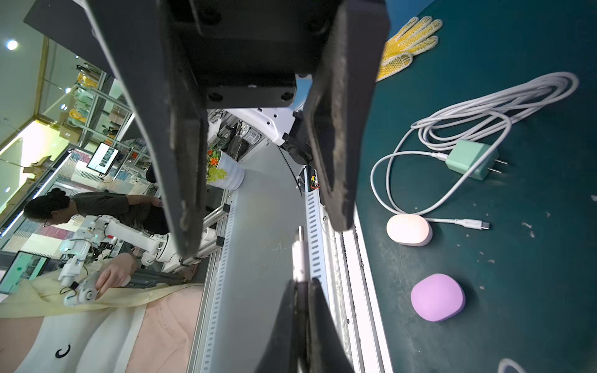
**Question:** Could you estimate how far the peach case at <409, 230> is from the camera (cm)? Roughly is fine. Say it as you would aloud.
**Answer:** thirty-one centimetres

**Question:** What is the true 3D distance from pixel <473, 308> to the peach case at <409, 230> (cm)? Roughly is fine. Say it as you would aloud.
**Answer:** ten centimetres

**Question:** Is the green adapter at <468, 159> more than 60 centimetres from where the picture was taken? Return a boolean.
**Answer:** false

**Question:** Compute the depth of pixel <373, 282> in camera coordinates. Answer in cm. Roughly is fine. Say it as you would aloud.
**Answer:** thirty-three centimetres

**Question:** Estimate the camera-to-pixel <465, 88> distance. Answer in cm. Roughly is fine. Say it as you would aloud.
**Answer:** thirty-six centimetres

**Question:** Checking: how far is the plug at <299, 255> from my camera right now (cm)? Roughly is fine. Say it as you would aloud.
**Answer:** nine centimetres

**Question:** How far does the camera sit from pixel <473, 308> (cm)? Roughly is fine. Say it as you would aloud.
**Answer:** twenty-four centimetres

